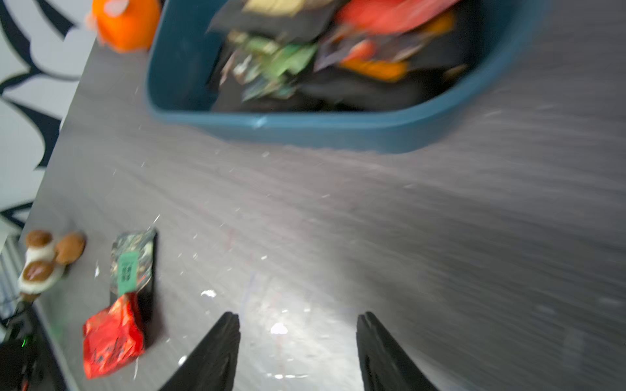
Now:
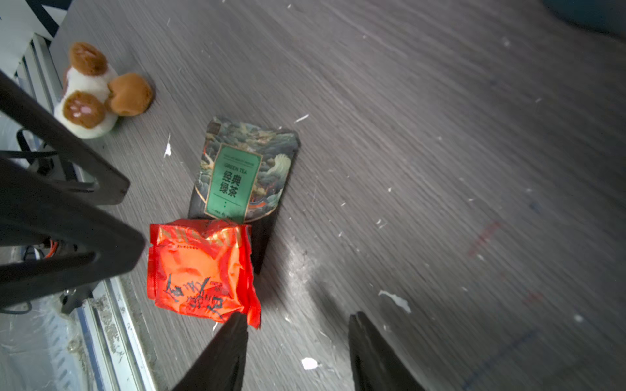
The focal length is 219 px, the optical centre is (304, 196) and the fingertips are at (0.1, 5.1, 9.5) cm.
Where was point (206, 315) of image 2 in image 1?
[117, 362]
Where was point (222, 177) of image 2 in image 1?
[122, 272]
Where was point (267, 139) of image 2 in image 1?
[139, 239]
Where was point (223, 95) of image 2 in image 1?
[120, 224]
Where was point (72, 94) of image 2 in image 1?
[28, 265]
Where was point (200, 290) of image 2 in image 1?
[113, 349]
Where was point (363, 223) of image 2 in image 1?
[189, 260]
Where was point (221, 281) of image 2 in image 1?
[121, 334]
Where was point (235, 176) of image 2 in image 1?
[128, 268]
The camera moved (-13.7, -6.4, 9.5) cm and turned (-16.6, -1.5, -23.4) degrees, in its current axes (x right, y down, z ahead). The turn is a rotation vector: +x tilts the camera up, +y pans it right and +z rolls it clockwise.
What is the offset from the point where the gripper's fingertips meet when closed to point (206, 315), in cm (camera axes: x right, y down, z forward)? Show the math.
In image 1: (117, 362)
Lens distortion: small
Corrected for the turn = (117, 362) rotated by (16.6, 1.5, 23.4) degrees = (114, 207)
Parallax in y = 207 − 315 = -108 px
Pixels from centre = 207 − 196 = 11 px
Depth = (focal length × move down − pixels from centre × move ahead) / parallax = (219 × (-6.4) − 11 × 9.5) / (-108) = (-1401.6 − 104.5) / (-108) = -1506.1 / (-108) = 13.9 cm
Right of the camera ≈ -6.2 cm
Down from the camera ≈ 7.0 cm
From the fingertips = (right, down, depth) − fingertips = (-6.2, 7.0, 13.9) − (0.1, 5.1, 9.5) = (-6.3, 1.9, 4.4) cm
Between the fingers? no
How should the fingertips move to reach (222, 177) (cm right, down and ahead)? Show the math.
In image 1: (122, 272)
Lens distortion: small
Corrected for the turn = (122, 272) rotated by (16.6, 1.5, 23.4) degrees = (131, 133)
Parallax in x = 131 − 222 = -91 px
Pixels from centre = 131 − 304 = -173 px
Depth = (focal length × move right − pixels from centre × move ahead) / parallax = (219 × (-13.7) − (-173) × 9.5) / (-91) = (-3000.3 − (-1643.5)) / (-91) = -1356.8 / (-91) = 14.9 cm
Right of the camera = (x − centre x) × depth / focal length = (222 − 304) × 14.9 / 219 = -5.6 cm
Down from the camera = (y − centre y) × depth / focal length = (177 − 196) × 14.9 / 219 = -1.3 cm
From the fingertips = (right, down, depth) − fingertips = (-5.6, -1.3, 14.9) − (0.1, 5.1, 9.5) = (-5.7, -6.4, 5.4) cm
Between the fingers? no
